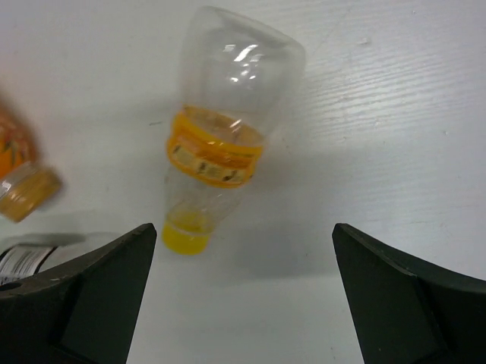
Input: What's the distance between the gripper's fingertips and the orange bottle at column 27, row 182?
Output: Distance is 17.0 cm.
